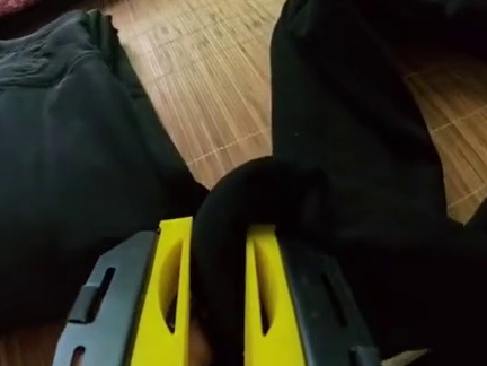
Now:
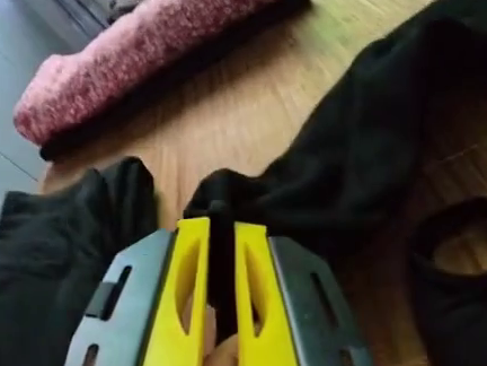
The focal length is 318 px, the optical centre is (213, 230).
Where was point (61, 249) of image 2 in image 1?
[49, 65]
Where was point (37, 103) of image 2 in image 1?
out of view
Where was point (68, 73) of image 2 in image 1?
out of view
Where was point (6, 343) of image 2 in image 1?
out of view
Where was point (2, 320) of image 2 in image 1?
out of view
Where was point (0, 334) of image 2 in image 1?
out of view
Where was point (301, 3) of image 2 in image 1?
out of view
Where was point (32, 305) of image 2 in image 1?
[25, 104]
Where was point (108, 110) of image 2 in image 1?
out of view
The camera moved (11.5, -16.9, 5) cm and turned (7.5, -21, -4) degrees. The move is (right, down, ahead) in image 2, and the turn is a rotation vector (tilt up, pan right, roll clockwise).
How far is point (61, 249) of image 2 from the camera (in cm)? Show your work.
Match in image 1: (49, 65)
Lens distortion: too large to triangulate
Depth ≈ 31.7 cm
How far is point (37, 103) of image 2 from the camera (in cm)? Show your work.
Match in image 1: out of view, so can't triangulate
Depth ≈ 55.5 cm
